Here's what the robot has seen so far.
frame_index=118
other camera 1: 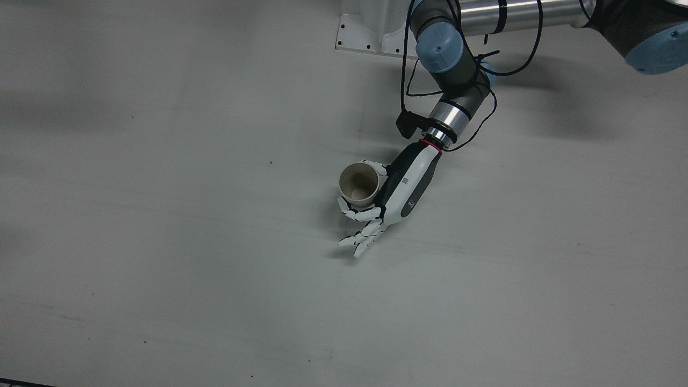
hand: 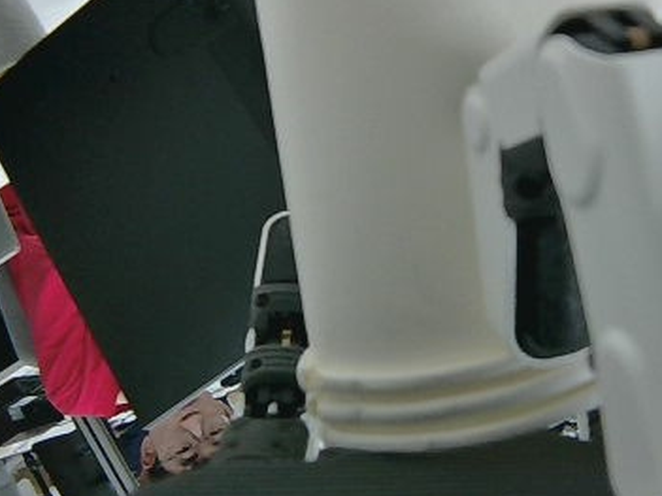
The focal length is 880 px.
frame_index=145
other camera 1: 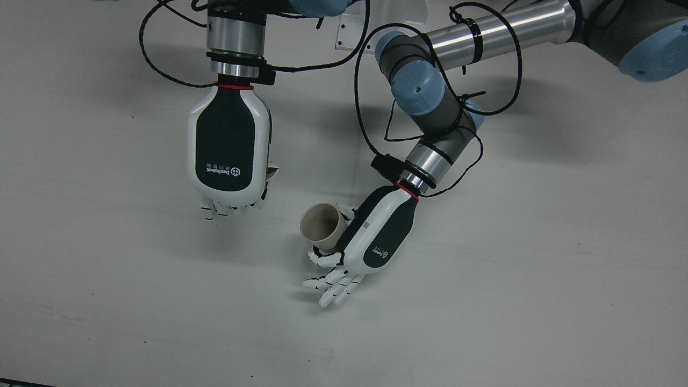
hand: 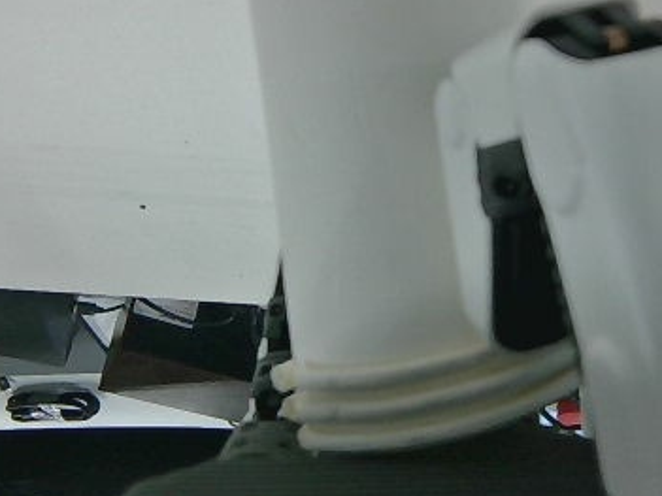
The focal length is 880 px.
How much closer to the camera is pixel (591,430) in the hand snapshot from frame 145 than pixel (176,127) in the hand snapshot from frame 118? 572 mm
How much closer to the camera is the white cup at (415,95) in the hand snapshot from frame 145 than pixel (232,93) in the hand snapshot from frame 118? 520 mm
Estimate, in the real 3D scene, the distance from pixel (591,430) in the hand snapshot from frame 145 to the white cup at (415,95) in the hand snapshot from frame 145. 64 mm
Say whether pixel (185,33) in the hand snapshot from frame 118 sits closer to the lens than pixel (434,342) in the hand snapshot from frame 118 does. no
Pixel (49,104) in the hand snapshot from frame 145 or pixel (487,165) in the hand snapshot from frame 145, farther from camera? pixel (49,104) in the hand snapshot from frame 145
